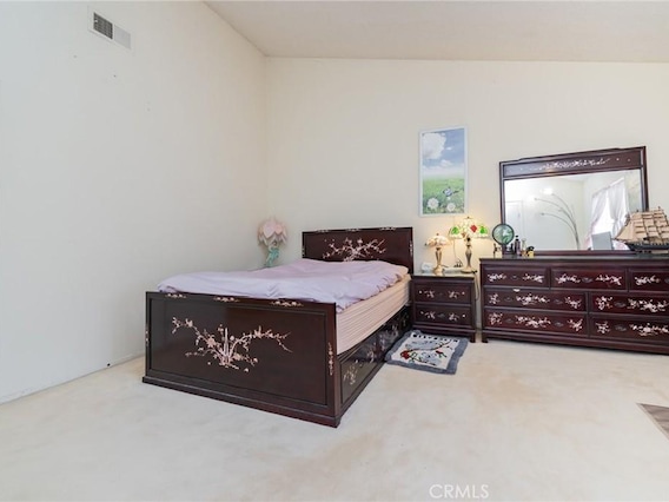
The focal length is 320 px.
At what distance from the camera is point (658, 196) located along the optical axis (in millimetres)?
2903

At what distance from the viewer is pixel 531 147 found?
133 inches

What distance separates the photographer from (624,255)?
2.94 m

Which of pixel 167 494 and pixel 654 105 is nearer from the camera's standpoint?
pixel 167 494

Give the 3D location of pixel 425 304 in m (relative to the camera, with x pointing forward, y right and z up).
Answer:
(3.35, 0.99, -0.58)

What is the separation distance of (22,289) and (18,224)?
431 mm

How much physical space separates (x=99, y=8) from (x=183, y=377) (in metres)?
2.96

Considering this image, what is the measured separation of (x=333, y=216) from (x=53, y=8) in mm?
3110

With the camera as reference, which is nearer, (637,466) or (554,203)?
(637,466)

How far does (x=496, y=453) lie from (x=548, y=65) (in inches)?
151

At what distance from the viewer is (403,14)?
2974 millimetres

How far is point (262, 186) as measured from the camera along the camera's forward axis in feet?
15.3

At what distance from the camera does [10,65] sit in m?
2.18

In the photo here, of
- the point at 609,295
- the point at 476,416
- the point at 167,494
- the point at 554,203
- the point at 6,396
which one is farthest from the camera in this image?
the point at 554,203

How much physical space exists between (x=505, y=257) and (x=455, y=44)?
234 centimetres

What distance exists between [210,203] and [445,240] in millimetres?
2752

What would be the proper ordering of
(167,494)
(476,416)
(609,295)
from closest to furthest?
(167,494) < (476,416) < (609,295)

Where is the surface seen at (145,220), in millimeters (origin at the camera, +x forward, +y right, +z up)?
(3015, -1733, 276)

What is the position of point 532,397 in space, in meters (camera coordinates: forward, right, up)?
(1.95, 1.27, -0.94)

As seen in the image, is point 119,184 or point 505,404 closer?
point 505,404

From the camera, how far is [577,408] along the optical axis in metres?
1.80

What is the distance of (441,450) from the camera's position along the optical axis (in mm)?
1474

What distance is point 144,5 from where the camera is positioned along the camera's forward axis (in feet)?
9.82
